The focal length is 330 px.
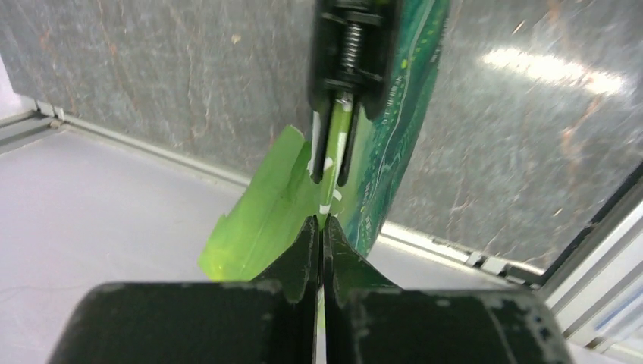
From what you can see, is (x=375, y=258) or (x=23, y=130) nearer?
(x=375, y=258)

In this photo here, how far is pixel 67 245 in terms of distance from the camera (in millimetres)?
346

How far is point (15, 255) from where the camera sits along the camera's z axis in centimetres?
32.5

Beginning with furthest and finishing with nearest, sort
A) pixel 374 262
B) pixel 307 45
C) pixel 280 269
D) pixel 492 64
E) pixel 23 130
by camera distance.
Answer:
pixel 23 130
pixel 374 262
pixel 307 45
pixel 492 64
pixel 280 269

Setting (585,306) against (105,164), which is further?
(105,164)

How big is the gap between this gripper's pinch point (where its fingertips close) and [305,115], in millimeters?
207

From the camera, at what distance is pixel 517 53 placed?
0.843 feet

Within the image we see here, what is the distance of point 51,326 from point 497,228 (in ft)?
1.398

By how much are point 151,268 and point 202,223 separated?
8.3cm

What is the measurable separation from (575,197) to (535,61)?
0.444ft

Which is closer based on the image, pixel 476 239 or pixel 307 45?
pixel 307 45

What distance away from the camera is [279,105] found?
0.340 m

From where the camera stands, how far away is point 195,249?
37.5 centimetres

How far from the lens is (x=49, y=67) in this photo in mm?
401

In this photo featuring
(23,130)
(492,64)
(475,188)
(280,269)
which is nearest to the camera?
(280,269)

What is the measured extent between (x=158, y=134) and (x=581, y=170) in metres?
0.455

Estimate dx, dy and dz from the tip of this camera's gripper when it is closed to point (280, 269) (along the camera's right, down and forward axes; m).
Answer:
(-0.010, 0.004, -0.062)

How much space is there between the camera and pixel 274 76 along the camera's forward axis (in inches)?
12.79

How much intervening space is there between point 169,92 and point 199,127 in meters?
0.050

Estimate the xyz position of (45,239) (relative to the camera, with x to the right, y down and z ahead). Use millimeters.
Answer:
(-300, 60, 346)

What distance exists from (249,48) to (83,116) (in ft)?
0.896

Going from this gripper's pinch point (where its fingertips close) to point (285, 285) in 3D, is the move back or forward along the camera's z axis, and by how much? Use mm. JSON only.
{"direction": "back", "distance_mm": 74}

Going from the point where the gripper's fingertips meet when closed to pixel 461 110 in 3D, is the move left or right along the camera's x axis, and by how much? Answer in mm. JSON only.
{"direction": "right", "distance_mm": 122}

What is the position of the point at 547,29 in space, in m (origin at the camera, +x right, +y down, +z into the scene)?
(0.166, -0.115, 0.244)

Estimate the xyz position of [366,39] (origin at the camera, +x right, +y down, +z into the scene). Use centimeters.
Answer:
(1.3, -4.7, 10.7)

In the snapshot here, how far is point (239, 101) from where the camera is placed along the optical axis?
0.351 m

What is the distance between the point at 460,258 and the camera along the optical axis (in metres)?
0.386
